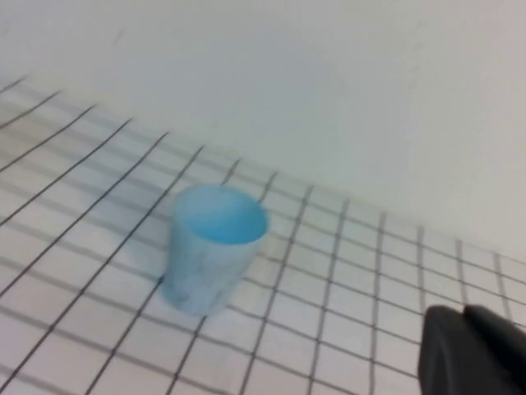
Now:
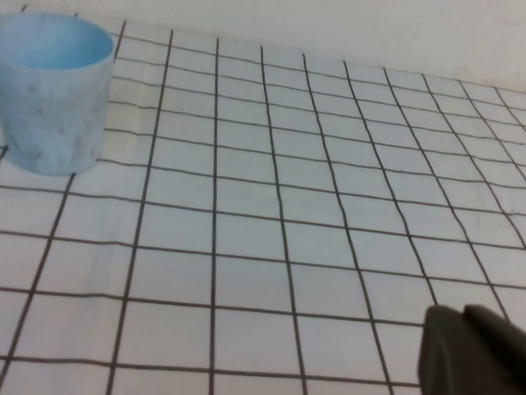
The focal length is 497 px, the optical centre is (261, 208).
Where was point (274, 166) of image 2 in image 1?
[371, 341]
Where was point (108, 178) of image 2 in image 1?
[230, 325]
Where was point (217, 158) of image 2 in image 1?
[323, 322]
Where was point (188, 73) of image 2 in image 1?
[314, 231]
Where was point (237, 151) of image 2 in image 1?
[342, 320]
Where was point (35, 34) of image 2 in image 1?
[208, 202]
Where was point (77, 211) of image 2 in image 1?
[201, 354]
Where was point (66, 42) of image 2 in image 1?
[228, 211]
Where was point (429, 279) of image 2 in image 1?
out of view
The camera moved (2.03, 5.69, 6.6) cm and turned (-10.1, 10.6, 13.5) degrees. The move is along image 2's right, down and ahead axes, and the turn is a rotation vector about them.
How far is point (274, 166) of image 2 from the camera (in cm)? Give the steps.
In image 1: (371, 341)
Lens distortion: small
Without the rotation = (371, 341) rotated by (10.1, -10.6, -13.5) degrees = (293, 232)
Disparity in y = 232 - 166 = 66 px
Pixels from centre = 232 - 208 = 24 px
Depth = (focal length · move down - pixels from centre · move ahead) / disparity = (497 · 5.69 - 24 · 6.6) / 66 = (2827.93 - 158.4) / 66 = 2669.53 / 66 = 40.4 cm
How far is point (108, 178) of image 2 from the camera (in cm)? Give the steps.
In image 1: (230, 325)
Lens distortion: small
Without the rotation = (230, 325) rotated by (10.1, -10.6, -13.5) degrees = (157, 252)
Disparity in y = 252 - 178 = 74 px
Pixels from centre = 252 - 208 = 44 px
Depth = (focal length · move down - pixels from centre · move ahead) / disparity = (497 · 5.69 - 44 · 6.6) / 74 = (2827.93 - 290.4) / 74 = 2537.53 / 74 = 34.3 cm
